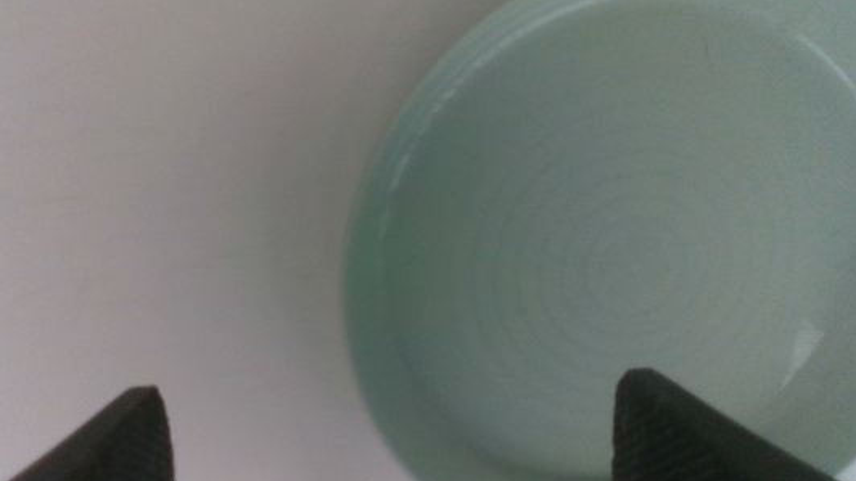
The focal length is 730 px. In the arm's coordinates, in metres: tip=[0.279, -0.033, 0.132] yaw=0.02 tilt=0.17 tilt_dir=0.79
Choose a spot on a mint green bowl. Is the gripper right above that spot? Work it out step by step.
Mint green bowl: at (621, 214)
Going straight down, the gripper lands at: (346, 273)
Gap right in the image ≈ 0.083 m
Gap up in the image ≈ 0.013 m
Image right, in the arm's axes = (cos(yaw), sin(yaw)) = (cos(0.02), sin(0.02)) = (1.000, 0.020)
Image up, in the arm's axes = (-sin(yaw), cos(yaw)) = (-0.020, 1.000)
Move = gap right × image right + gap up × image up = 0.083 × (1.000, 0.020) + 0.013 × (-0.020, 1.000) = (0.083, 0.015) m
Goal = tip + move = (0.279, -0.033) + (0.083, 0.015) = (0.362, -0.018) m
Distance to move = √(0.083² + 0.015²) = 0.084 m
Lined up (within 0.02 m)? 0.084 ≥ 0.02, so no
